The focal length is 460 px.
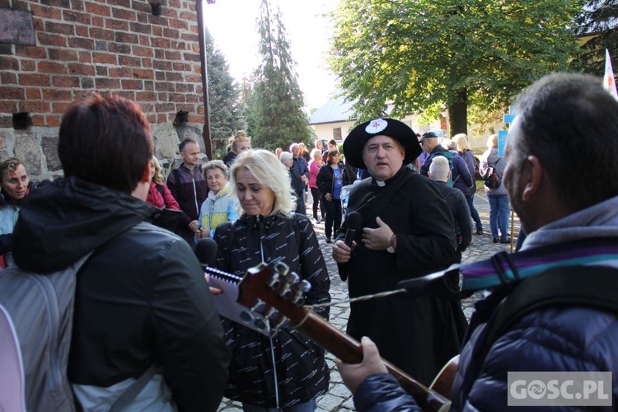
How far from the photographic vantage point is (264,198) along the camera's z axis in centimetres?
255

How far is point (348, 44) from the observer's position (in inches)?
774

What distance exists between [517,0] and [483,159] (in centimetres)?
1176

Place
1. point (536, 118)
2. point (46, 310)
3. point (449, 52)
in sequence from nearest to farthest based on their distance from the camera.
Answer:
point (536, 118) → point (46, 310) → point (449, 52)

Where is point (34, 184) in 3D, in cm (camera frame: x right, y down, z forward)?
(-237, -19, 397)

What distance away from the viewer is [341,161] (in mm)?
10344

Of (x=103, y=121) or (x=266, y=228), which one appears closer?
(x=103, y=121)

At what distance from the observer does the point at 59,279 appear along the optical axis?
1.30 metres

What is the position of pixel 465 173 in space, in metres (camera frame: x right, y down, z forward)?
(2.80, -0.58, 8.22)

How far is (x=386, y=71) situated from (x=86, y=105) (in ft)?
62.6

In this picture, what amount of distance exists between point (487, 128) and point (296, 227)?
34.3 m

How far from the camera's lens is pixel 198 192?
5.26 meters

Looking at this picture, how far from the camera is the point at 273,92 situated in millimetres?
42094

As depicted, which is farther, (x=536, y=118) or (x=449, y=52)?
(x=449, y=52)

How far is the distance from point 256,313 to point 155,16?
4162mm

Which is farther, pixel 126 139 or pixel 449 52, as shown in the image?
pixel 449 52

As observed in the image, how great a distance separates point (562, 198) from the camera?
1.04m

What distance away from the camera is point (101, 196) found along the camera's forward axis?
4.43 ft

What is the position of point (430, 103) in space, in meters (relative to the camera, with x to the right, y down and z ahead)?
(4.86, -4.10, 18.41)

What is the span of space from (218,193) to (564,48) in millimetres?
17468

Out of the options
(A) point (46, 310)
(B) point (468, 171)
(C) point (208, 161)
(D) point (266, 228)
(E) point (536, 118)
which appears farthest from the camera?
(B) point (468, 171)

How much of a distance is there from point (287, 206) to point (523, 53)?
18.5 metres

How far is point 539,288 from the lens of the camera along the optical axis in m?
0.91
